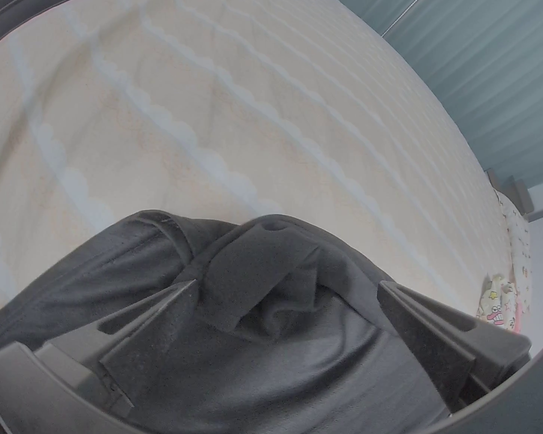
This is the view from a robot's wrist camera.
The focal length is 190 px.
In the real scene, the spot at (261, 120) and the spot at (447, 138) are separated by 69 cm, point to point.
In terms of distance to the camera, between the spot at (261, 120) and the spot at (420, 238) the larger belongs to the spot at (420, 238).
Relative to the camera, the spot at (438, 230) sits at a depth of 24 cm.
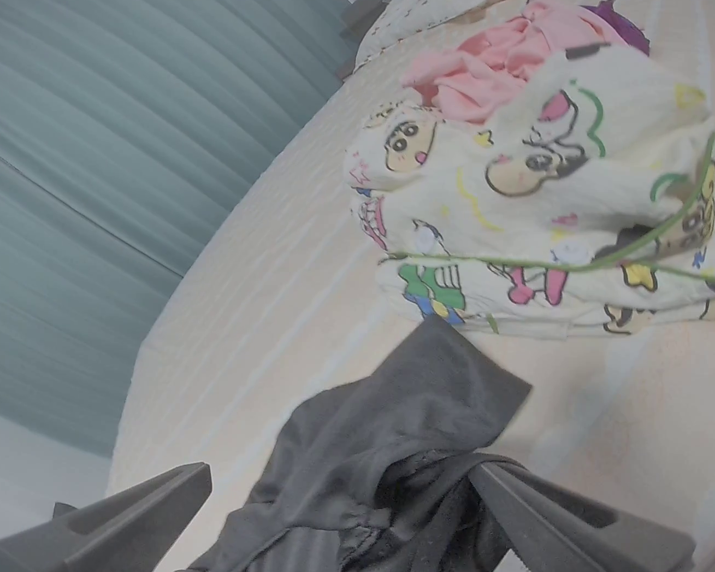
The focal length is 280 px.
In the real scene, the spot at (355, 106) and the spot at (535, 157) are separated by 70 cm, point to point.
In terms of distance to the camera, between the spot at (528, 276) and the spot at (274, 480) the larger belongs to the spot at (274, 480).
Relative to the camera, the spot at (512, 152) sits at a depth of 12 cm.
